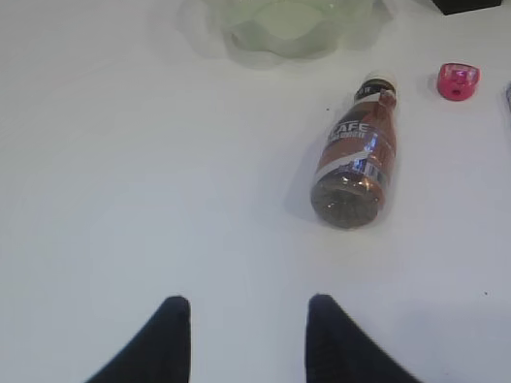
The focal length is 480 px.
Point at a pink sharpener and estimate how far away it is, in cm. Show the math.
Pixel: (459, 79)
Edge pixels: (454, 100), (461, 64)
Size in pixels = √((461 - 454)² + (100 - 64)²) = 37 px
Real size ≈ 3.8 cm
Distance = focal length × real size / size in pixels = 480 × 3.8 / 37 = 49.3 cm
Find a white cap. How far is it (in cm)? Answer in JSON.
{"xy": [384, 75], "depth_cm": 45.2}
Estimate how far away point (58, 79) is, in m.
0.552
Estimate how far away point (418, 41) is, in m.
0.543
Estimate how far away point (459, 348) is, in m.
0.333
